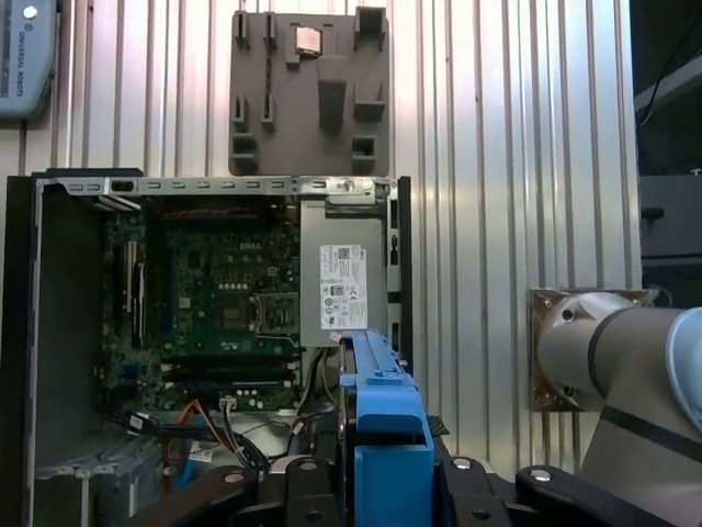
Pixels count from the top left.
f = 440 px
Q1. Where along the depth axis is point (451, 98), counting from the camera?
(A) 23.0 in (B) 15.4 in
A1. A

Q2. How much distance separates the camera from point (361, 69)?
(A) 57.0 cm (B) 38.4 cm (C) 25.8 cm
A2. A

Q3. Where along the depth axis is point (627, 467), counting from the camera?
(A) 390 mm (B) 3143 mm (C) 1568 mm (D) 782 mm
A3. A

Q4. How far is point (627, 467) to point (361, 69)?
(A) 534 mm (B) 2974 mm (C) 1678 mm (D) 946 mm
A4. A

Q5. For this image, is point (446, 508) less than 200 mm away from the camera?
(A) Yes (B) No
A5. A

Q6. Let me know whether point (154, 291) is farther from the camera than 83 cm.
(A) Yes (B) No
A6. B

